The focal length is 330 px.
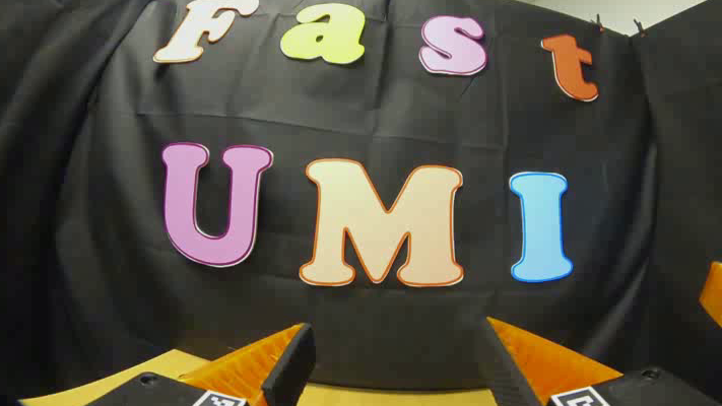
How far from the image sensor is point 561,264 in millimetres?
627

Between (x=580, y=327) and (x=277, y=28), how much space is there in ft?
3.799

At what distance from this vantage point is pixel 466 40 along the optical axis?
720mm

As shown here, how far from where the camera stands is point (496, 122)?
69.1cm

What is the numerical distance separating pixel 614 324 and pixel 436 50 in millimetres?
934

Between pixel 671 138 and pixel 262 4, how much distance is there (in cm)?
126.0

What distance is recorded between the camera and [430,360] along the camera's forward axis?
639 mm

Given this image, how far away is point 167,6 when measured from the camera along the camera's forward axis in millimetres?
752

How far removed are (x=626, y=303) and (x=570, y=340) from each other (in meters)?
0.195

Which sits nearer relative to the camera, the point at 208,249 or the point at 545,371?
the point at 545,371

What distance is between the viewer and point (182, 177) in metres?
0.676

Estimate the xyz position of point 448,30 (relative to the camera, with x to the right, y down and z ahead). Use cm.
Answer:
(22.0, -51.5, 72.3)

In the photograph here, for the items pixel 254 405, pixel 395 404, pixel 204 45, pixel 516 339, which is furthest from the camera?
pixel 204 45

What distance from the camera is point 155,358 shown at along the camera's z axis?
2.017ft

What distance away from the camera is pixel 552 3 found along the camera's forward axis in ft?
4.991

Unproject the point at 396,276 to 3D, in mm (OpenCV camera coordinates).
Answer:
(71, 173, 651)

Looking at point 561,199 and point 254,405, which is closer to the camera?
point 254,405
